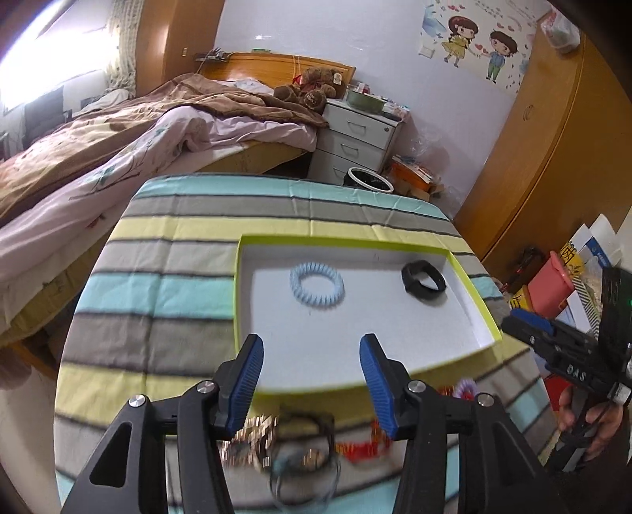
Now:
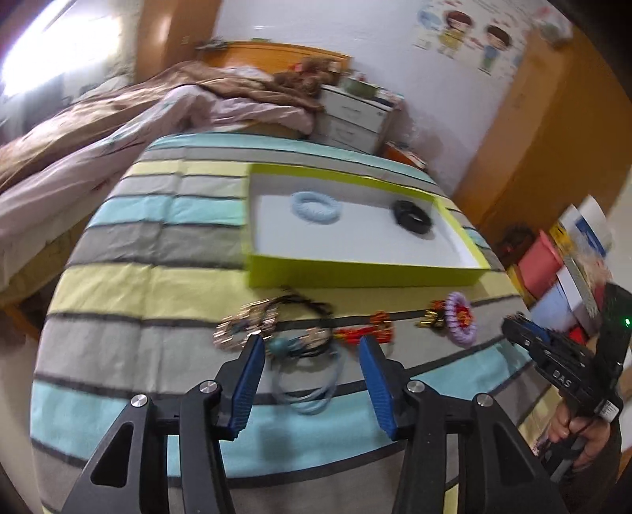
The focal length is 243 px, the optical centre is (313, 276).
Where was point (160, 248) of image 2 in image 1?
[150, 353]
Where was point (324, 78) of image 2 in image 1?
[328, 92]
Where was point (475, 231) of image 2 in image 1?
[488, 277]
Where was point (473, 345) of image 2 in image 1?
hidden
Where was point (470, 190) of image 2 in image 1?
[479, 207]
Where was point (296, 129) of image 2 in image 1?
[299, 147]
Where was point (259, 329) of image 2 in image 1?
[259, 446]
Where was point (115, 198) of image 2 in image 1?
[100, 274]
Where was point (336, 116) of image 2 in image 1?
[340, 131]
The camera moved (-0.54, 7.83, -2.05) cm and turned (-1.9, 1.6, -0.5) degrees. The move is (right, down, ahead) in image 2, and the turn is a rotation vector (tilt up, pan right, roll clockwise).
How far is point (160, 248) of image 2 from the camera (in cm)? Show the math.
Same point in image 1: (150, 353)
Lens distortion: too large to triangulate
Estimated depth ~ 17.4 cm
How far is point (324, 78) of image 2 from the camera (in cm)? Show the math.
Same point in image 1: (328, 92)
Lens distortion: too large to triangulate
Estimated depth ~ 106.3 cm
